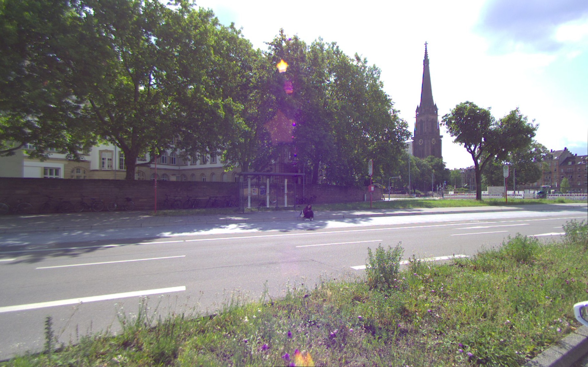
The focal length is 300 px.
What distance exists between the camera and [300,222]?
15311mm

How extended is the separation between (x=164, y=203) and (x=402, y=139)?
3588cm

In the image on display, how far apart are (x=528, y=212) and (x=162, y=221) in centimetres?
2280

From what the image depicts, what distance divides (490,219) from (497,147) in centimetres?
1962

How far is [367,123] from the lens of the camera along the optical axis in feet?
115

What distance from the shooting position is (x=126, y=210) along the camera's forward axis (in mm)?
19813

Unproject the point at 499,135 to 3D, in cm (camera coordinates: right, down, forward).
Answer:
(2156, -516, 3198)

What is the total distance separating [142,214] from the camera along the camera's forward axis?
56.5 feet

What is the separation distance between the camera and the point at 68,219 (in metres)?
15.0

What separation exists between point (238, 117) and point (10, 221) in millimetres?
13000

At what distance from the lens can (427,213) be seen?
64.1 feet

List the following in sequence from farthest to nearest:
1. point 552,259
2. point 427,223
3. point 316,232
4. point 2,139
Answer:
point 2,139 → point 427,223 → point 316,232 → point 552,259

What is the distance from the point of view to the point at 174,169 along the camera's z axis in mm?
63835

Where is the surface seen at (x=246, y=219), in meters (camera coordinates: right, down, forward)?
(-2.65, 1.76, 16.19)

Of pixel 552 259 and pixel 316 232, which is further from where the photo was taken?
pixel 316 232

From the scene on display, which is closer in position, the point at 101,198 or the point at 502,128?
the point at 101,198

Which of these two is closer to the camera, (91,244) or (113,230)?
(91,244)

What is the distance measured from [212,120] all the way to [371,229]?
12.2 metres

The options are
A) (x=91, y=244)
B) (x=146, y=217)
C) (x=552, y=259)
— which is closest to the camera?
(x=552, y=259)

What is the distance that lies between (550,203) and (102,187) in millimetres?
36313

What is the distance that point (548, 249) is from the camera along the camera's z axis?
251 inches

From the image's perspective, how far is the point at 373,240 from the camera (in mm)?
9294

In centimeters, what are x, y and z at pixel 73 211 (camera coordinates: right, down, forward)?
(-1395, 156, 1889)
